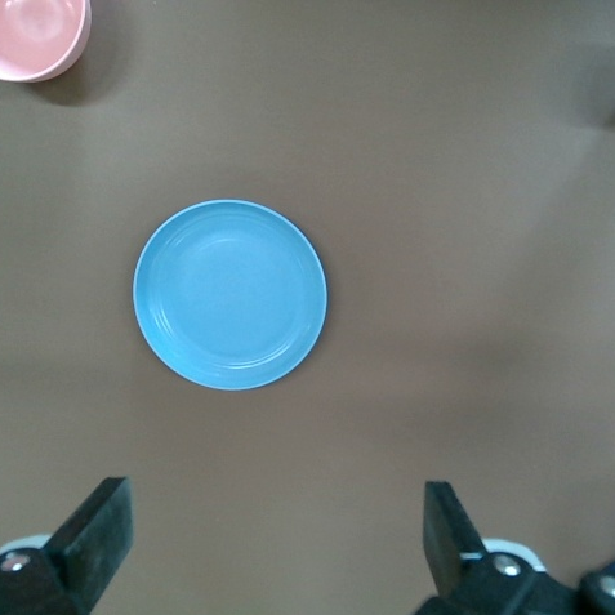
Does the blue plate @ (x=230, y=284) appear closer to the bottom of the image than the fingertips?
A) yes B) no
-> B
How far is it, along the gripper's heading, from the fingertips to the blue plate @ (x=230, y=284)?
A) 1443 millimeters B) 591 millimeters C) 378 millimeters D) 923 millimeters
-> C
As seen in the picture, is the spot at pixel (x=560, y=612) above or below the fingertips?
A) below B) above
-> A
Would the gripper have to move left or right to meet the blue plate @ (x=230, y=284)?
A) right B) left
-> B
